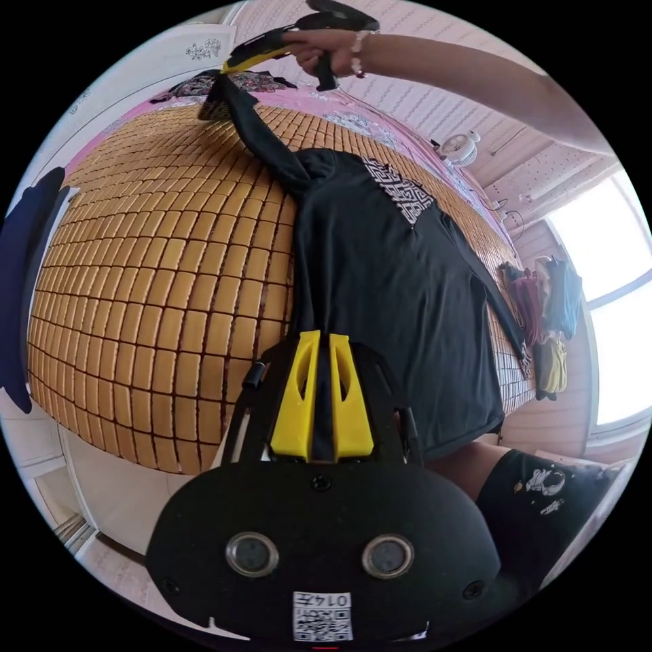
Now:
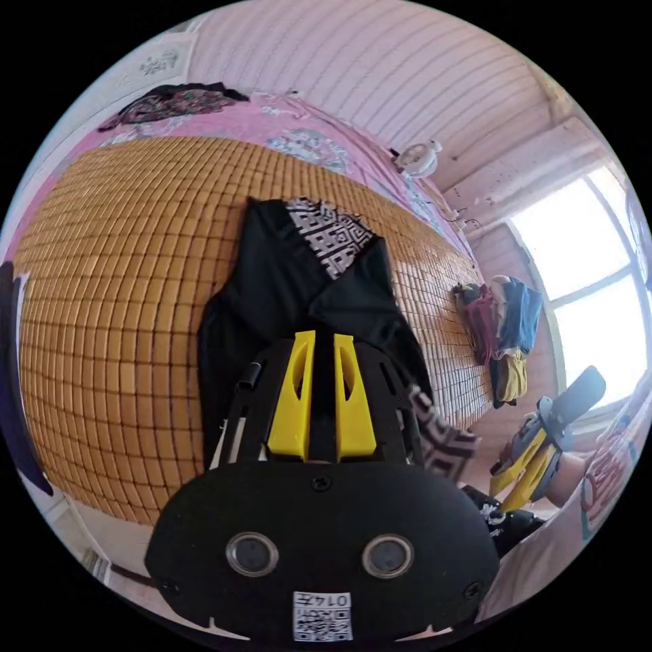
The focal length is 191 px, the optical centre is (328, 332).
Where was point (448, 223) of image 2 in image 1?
[489, 212]
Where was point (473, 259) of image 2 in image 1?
[514, 249]
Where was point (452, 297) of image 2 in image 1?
[499, 272]
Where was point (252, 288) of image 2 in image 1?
[337, 205]
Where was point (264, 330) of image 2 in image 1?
[351, 240]
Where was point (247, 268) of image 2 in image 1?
[332, 190]
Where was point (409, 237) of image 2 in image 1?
[457, 209]
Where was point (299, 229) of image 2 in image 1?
[374, 178]
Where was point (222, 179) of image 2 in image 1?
[294, 133]
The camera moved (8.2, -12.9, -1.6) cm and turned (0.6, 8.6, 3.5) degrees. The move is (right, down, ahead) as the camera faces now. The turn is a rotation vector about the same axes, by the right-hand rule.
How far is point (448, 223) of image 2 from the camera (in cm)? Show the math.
Same point in image 1: (489, 212)
Lens distortion: too large to triangulate
Depth ≈ 106.9 cm
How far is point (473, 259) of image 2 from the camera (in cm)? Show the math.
Same point in image 1: (514, 249)
Lens distortion: too large to triangulate
Depth ≈ 111.9 cm
